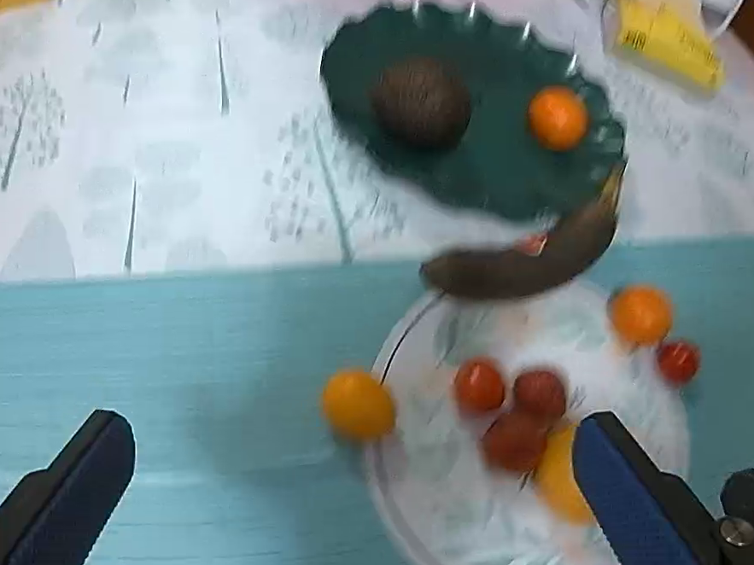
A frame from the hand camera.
<question>Give the 3D distance separating the green plate seen at x=499, y=172 and the avocado seen at x=418, y=99. Roughly is fine. Tell me briefly.</question>
<answer>Best guess: 8 cm.</answer>
<question>Can you tell how far the avocado is from the camera? Roughly is fine. Tell me briefly.</question>
<answer>The camera is 30 cm from the avocado.</answer>
<question>Which is the more distant of the white leaf-print plate seen at x=480, y=534 and the green plate seen at x=499, y=172? Tell me briefly.</question>
<answer>The green plate is more distant.</answer>
<question>Planning a pinch grasp: is the avocado narrower than the 2.9 cm finger gap?</question>
<answer>no</answer>
